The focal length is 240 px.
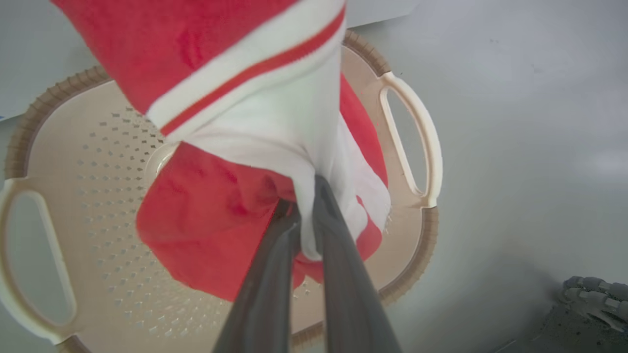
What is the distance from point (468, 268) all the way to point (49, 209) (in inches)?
19.74

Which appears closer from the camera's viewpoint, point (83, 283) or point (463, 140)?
point (83, 283)

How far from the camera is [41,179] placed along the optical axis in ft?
0.544

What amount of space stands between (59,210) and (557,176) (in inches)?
25.97

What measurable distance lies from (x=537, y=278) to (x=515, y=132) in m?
0.249

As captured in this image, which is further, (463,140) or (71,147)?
(463,140)

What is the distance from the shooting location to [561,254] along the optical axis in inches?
15.69

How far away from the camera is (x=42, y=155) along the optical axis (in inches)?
6.51

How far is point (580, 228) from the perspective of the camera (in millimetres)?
406

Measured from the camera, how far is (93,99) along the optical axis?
0.189 m

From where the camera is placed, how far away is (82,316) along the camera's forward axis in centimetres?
16.3

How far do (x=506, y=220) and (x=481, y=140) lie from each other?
0.139m

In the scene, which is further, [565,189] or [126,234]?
[565,189]

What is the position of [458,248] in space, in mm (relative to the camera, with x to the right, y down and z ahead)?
(232, 122, 378)

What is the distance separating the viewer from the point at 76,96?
0.577 feet

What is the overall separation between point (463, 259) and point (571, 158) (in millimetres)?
280

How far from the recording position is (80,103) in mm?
182

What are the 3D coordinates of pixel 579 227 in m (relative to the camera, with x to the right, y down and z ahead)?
(0.477, 0.100, 0.406)

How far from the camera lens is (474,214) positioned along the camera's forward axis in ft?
1.259

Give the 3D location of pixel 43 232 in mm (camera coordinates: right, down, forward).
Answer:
(-187, 43, 161)

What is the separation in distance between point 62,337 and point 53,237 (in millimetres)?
67
